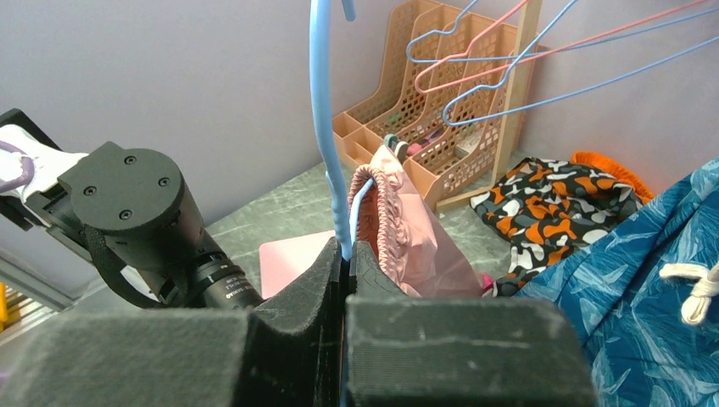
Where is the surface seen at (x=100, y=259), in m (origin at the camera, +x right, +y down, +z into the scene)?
(-0.173, 0.038, 0.238)

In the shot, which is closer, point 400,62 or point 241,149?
point 241,149

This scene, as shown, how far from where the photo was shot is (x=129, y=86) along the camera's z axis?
62.0 centimetres

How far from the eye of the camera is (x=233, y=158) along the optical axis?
0.811 meters

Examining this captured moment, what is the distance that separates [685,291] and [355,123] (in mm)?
683

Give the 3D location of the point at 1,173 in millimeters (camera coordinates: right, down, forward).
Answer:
(-277, -22, 277)

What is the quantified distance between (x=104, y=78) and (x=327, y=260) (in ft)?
2.209

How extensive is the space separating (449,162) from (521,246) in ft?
1.050

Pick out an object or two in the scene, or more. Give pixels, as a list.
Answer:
- hanger (322,127)

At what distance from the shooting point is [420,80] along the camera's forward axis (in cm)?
89.4

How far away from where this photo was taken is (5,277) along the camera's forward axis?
0.650m

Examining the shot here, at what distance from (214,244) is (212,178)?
1.888 ft

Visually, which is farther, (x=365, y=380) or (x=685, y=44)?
(x=685, y=44)

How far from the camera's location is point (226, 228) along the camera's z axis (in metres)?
0.832

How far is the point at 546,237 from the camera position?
0.559 meters

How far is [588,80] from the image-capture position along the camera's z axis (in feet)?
2.148

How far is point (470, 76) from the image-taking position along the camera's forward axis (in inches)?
30.38
